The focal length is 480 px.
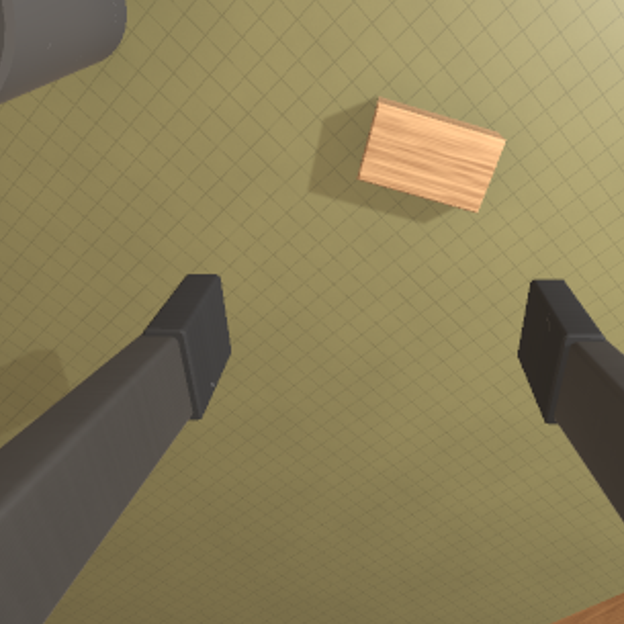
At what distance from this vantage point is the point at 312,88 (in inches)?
8.48

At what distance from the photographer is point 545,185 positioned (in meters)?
0.22

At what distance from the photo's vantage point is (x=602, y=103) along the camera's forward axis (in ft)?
0.64

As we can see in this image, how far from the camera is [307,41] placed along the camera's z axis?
204 mm

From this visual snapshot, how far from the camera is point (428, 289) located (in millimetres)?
263

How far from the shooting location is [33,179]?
0.868 ft

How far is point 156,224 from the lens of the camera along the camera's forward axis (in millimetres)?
268

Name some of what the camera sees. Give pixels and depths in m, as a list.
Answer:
- block (430, 156): 0.203 m

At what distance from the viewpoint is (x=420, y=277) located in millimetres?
260
